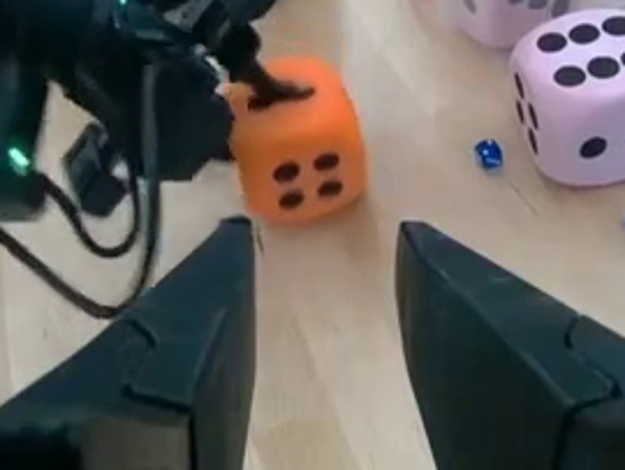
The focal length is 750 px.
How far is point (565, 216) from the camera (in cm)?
45.3
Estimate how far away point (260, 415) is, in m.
0.42
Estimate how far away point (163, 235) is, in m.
0.53
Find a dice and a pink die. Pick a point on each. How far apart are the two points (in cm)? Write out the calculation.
Dice: pixel (299, 153), depth ≈ 45.0 cm
Pink die: pixel (598, 70), depth ≈ 42.0 cm
Difference in the image plane ≈ 17.3 cm
Depth difference = 45.0 − 42.0 = 3.0 cm
Distance = √(difference in the image plane² + depth difference²) = √(17.3² + 3.0²) = 17.6 cm
